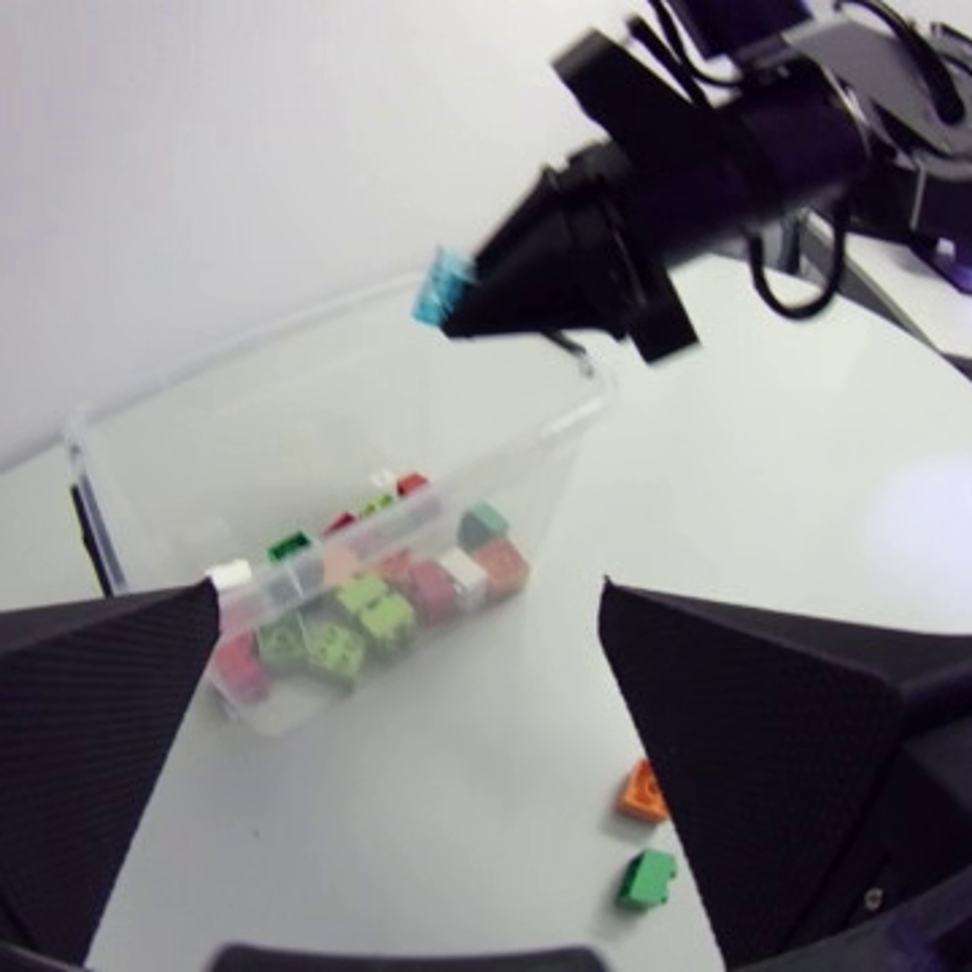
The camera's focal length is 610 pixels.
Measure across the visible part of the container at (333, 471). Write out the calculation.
Actual size: about 24.7 cm
Edge pixels: (287, 322), (436, 655)
Size in the image = sqrt((436 - 287)^2 + (655 - 322)^2) = 365 px
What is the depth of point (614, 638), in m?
0.098
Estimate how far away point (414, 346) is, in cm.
45.2
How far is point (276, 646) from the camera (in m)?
0.286
